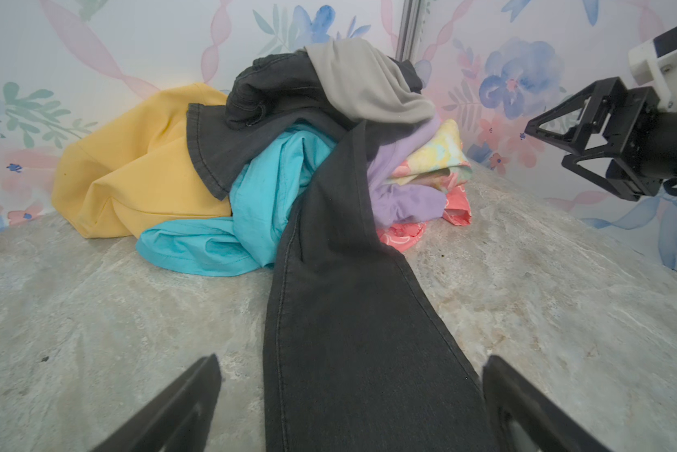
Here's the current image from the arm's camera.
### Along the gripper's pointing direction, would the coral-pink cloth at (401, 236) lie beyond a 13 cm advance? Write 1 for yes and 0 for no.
1

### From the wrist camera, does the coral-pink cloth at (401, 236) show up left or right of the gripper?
right

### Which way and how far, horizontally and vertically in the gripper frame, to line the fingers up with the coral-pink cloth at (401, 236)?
7.4 cm right, 11.1 cm down

